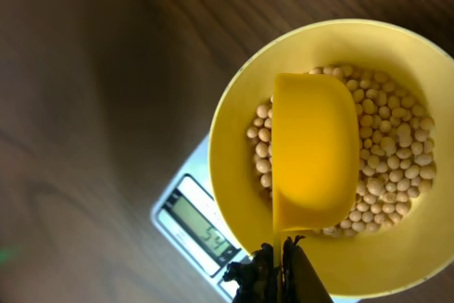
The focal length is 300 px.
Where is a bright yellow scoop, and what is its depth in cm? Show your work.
Position in the image: (315, 154)
Opposite edges: (315, 75), (315, 228)
Apparent size = 228 − 75 = 153 px
Physical size ≈ 5.5 cm
Depth = focal length × physical size ÷ apparent size = 300 × 5.5 ÷ 153 = 10.8 cm
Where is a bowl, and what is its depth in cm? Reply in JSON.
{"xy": [371, 265], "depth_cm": 14.4}
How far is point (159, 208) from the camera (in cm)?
23.5
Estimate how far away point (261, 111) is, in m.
0.15
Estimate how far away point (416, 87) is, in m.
0.14
